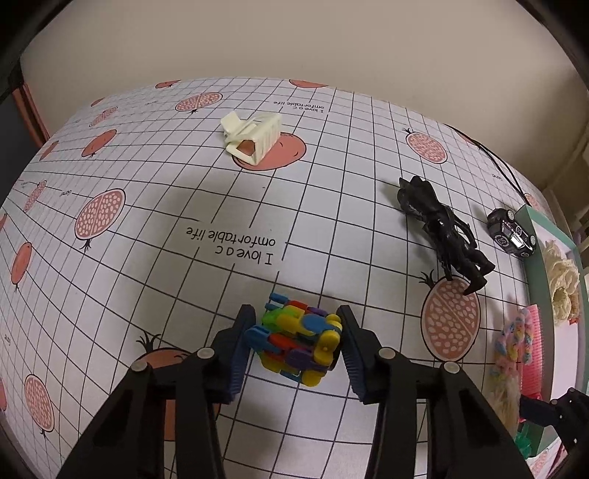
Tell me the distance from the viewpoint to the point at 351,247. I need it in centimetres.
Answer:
Roughly 15.6 cm from the viewpoint.
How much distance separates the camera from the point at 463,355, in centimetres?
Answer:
Somewhere near 12.0 cm.
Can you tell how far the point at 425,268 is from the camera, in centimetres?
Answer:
That's 15.1 cm.
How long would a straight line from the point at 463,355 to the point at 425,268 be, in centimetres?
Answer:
It's about 7.5 cm.
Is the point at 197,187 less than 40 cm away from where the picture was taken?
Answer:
yes
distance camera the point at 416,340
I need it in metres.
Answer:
I'd say 0.126 m.
